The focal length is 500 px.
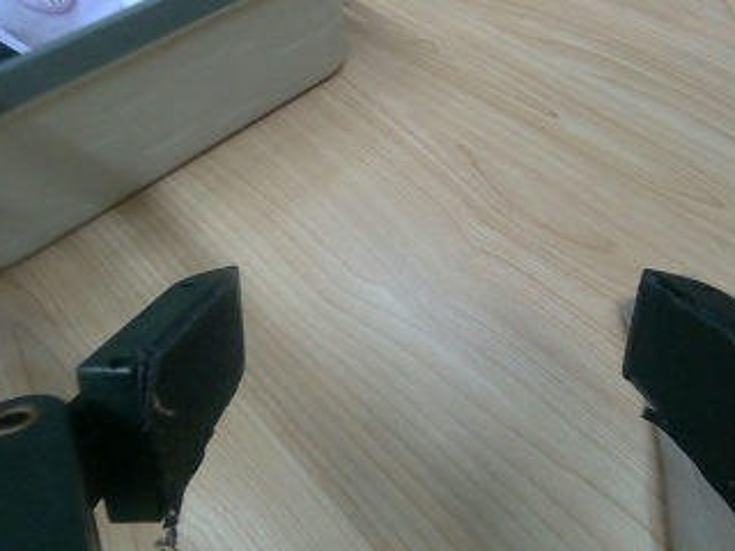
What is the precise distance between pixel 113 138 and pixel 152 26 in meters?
0.055

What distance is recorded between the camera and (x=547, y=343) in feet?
0.690

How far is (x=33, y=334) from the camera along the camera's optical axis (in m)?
0.227

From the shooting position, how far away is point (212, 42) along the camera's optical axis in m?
0.235

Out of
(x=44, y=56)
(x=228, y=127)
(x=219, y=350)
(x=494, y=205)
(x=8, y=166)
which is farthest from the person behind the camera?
(x=228, y=127)

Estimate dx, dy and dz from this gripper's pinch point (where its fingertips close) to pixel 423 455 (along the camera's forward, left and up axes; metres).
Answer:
(0.078, -0.009, -0.062)

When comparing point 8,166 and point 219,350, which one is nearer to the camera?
point 219,350

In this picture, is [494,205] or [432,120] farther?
[432,120]

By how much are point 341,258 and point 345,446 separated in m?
0.088

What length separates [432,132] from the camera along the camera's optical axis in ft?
0.925

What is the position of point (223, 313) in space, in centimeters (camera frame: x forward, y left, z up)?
(8.6, 2.4, -0.6)

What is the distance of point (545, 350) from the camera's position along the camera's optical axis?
209 mm

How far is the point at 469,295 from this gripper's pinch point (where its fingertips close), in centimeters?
11.8

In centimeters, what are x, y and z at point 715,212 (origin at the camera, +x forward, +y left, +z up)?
(24.2, -17.4, 3.2)

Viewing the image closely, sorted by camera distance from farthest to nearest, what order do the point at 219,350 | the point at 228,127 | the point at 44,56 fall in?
1. the point at 228,127
2. the point at 44,56
3. the point at 219,350

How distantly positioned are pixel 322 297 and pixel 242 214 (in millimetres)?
66

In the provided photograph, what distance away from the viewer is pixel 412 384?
8.06 inches

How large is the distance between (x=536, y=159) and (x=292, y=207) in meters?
0.133

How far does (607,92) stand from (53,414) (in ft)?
1.049

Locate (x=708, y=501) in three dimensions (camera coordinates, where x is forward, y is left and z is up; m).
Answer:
(0.174, -0.123, -0.082)

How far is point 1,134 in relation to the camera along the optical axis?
0.199 m

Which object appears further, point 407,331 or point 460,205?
point 460,205

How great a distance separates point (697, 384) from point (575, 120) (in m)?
0.242

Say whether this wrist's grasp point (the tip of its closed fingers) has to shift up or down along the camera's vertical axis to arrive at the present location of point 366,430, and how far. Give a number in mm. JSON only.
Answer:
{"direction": "down", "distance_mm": 54}

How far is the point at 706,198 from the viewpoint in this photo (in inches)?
9.70

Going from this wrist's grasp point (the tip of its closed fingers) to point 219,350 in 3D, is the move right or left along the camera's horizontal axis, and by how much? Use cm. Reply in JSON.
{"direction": "left", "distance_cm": 3.8}

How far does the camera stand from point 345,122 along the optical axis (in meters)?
0.290
